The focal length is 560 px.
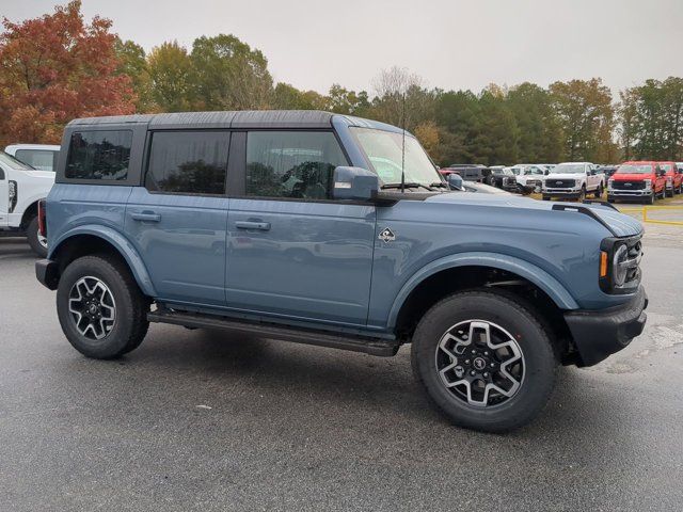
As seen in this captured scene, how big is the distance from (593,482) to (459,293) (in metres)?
1.29

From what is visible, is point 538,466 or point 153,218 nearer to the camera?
point 538,466

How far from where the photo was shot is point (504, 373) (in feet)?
11.4

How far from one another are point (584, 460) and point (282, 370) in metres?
2.38

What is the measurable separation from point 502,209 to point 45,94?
15.0 m

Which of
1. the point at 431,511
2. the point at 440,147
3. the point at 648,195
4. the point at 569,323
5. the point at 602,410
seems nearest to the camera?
the point at 431,511

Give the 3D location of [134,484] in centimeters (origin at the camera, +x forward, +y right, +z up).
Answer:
(288, -106, -118)

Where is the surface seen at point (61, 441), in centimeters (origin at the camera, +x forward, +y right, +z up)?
(335, -167, -111)

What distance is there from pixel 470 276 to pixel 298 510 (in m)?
1.91

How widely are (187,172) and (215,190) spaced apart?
331 millimetres

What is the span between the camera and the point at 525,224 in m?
3.39

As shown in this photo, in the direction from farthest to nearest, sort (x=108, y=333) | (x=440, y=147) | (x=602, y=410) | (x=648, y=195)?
(x=440, y=147)
(x=648, y=195)
(x=108, y=333)
(x=602, y=410)

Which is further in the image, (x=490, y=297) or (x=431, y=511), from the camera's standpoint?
(x=490, y=297)

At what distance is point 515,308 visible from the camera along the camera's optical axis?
11.2 ft

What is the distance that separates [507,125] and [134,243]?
72.3m

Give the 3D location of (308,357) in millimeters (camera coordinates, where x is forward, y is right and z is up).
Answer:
(5023, -291, -912)

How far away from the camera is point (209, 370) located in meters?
4.64

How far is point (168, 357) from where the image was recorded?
196 inches

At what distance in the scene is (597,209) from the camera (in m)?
3.80

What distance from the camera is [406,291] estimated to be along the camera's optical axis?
363cm

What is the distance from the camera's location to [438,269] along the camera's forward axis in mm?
3541

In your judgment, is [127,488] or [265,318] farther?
[265,318]

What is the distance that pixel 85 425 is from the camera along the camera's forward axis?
3.57 m
